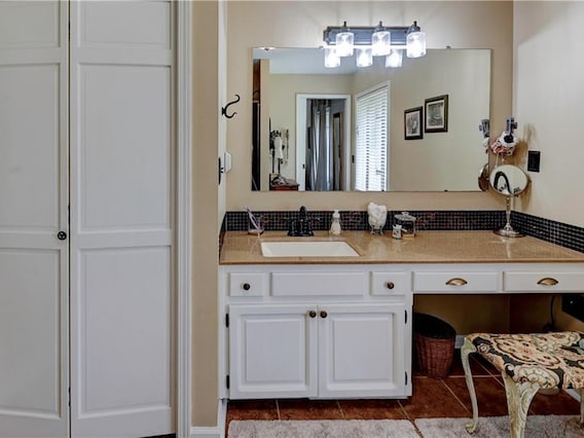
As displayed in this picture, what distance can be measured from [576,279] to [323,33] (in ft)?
6.33

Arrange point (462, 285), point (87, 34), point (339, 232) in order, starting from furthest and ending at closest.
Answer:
point (339, 232) > point (462, 285) > point (87, 34)

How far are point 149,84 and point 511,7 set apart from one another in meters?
2.31

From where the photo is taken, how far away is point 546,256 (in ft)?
8.39

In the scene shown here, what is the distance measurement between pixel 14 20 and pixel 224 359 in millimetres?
1650

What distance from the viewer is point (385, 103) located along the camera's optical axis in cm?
322

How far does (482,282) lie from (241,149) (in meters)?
1.56

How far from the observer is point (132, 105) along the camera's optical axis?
212cm

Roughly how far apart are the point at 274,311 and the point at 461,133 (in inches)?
65.4

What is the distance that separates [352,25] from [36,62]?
1.84 metres

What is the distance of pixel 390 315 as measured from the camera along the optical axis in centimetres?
250

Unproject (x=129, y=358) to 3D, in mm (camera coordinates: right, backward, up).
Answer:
(-668, -2210, -571)

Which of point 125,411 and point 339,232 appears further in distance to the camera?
point 339,232

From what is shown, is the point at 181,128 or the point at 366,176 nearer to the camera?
the point at 181,128

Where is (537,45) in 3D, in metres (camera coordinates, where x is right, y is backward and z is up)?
(1.36, -2.98, 0.96)

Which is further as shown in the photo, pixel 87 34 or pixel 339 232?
pixel 339 232

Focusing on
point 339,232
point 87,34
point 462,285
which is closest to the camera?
point 87,34

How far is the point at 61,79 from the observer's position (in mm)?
2077

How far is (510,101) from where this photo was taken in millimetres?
3276

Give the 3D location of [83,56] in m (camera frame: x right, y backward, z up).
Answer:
(-0.80, -2.08, 0.63)

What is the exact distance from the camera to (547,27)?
9.40 ft

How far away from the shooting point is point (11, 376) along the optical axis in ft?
7.23

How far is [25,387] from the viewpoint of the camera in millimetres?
2202
